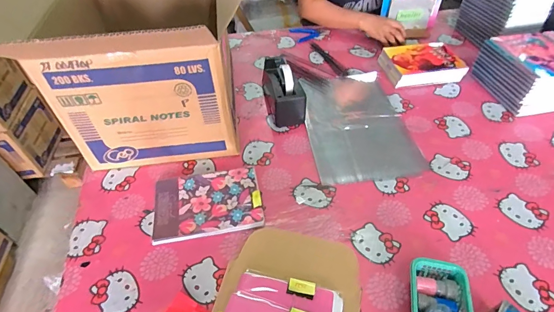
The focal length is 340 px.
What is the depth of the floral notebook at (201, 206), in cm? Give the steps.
Edges: (153, 212), (261, 194)
Physical span across the view ≈ 22.4 cm
Apparent span = sqrt((261 - 153)^2 + (212 - 194)^2) = 109 px
Depth = focal length * physical span / apparent span = 340 * 22.4 / 109 = 69.9 cm
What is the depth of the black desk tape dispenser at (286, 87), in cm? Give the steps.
Edges: (276, 56), (290, 127)
Physical span across the view ≈ 18.7 cm
Apparent span = sqrt((290 - 276)^2 + (127 - 56)^2) = 72 px
Depth = focal length * physical span / apparent span = 340 * 18.7 / 72 = 88.3 cm
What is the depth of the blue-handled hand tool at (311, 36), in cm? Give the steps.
Edges: (290, 32), (328, 30)
Physical span across the view ≈ 13.6 cm
Apparent span = sqrt((328 - 290)^2 + (32 - 30)^2) = 38 px
Depth = focal length * physical span / apparent span = 340 * 13.6 / 38 = 121.7 cm
